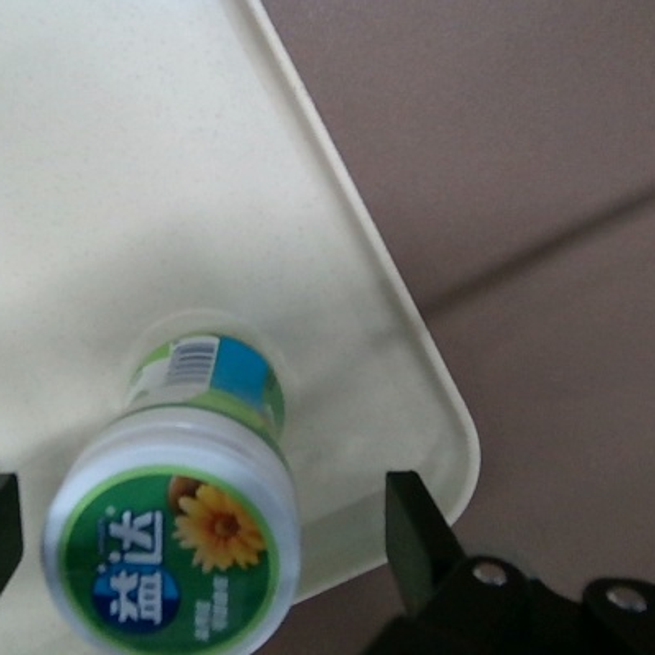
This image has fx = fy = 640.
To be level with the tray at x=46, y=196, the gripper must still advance 52 millimeters.
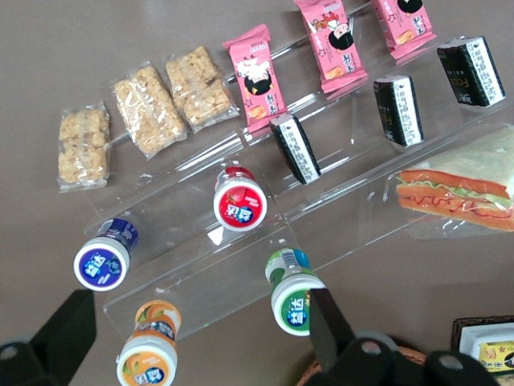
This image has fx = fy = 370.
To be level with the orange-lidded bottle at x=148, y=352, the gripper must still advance 165 millimeters.
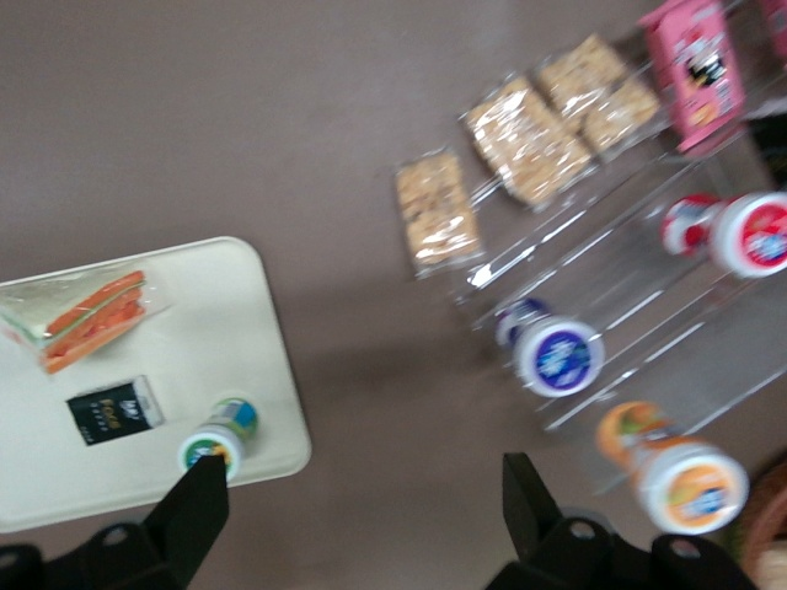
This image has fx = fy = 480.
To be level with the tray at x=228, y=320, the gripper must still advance 330 millimeters.
